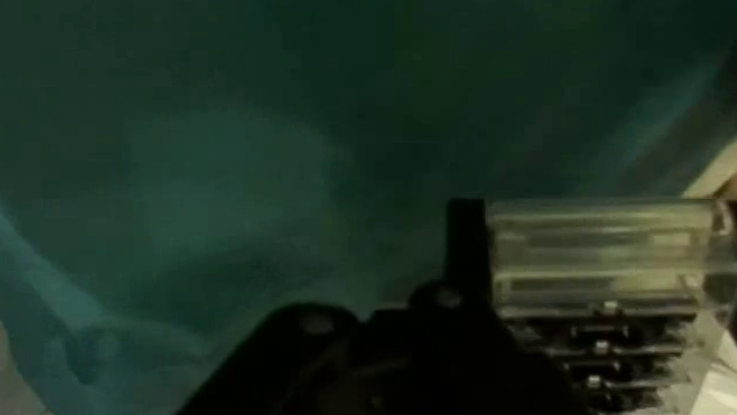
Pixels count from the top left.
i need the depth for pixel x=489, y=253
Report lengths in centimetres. 13.9cm
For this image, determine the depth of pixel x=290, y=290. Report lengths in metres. 0.192m
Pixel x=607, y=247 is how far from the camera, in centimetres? 14.4cm
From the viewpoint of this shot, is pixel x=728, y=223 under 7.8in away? Yep
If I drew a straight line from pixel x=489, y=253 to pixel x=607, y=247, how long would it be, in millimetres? 22mm
